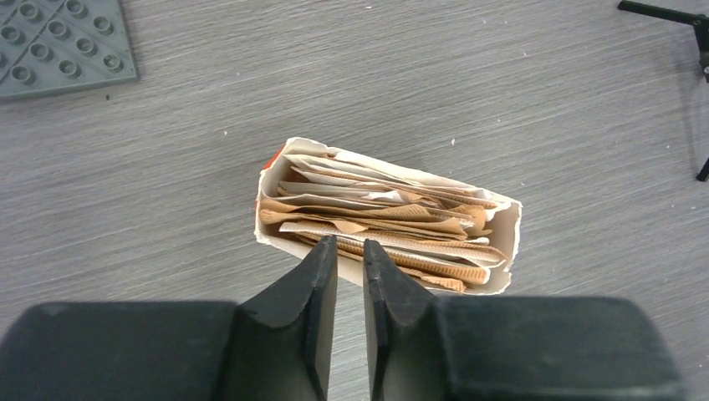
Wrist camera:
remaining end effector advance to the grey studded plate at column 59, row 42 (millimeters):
206
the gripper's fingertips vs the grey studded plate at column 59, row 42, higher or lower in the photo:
lower
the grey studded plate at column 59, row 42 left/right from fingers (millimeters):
left 238
